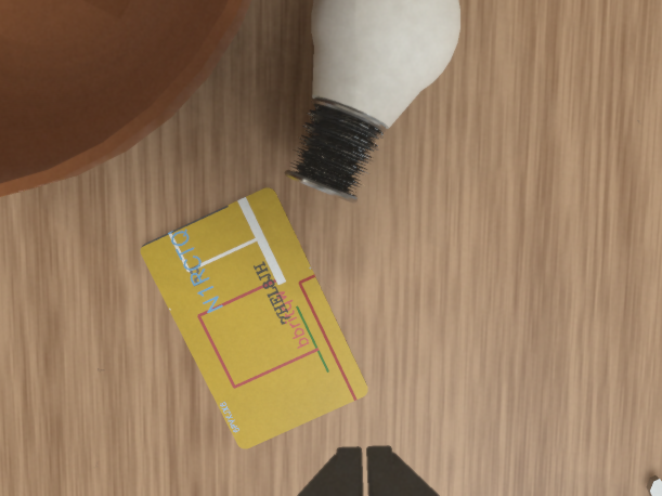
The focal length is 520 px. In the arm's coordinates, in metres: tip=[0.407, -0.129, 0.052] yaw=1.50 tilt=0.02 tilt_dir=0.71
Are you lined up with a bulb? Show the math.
Bulb: pixel (371, 67)
Going straight down, the gripper lands at: (357, 365)
Gap right in the image ≈ 0.007 m
Gap up in the image ≈ 0.101 m
Image right, in the arm's axes = (cos(yaw), sin(yaw)) = (cos(1.50), sin(1.50)) = (0.071, 0.997)
Image up, in the arm's axes = (-sin(yaw), cos(yaw)) = (-0.997, 0.071)
Move = gap right × image right + gap up × image up = 0.007 × (0.071, 0.997) + 0.101 × (-0.997, 0.071) = (-0.100, 0.014) m
New position = tip + move = (0.407, -0.129) + (-0.100, 0.014) = (0.307, -0.115) m
Length of the move = √((-0.100)² + 0.014²) = 0.101 m
Lined up (within 0.02 m)? 0.101 ≥ 0.02, so no
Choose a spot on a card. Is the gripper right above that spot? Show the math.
Card: pixel (255, 318)
Going straight down, the gripper lands at: (357, 365)
Gap right in the image ≈ -0.038 m
Gap up in the image ≈ 0.020 m
Image right, in the arm's axes = (cos(yaw), sin(yaw)) = (cos(1.50), sin(1.50)) = (0.071, 0.997)
Image up, in the arm's axes = (-sin(yaw), cos(yaw)) = (-0.997, 0.071)
Move = gap right × image right + gap up × image up = -0.038 × (0.071, 0.997) + 0.020 × (-0.997, 0.071) = (-0.023, -0.036) m
New position = tip + move = (0.407, -0.129) + (-0.023, -0.036) = (0.384, -0.165) m
Length of the move = √((-0.023)² + (-0.036)²) = 0.043 m
Lined up (within 0.02 m)? 0.043 ≥ 0.02, so no
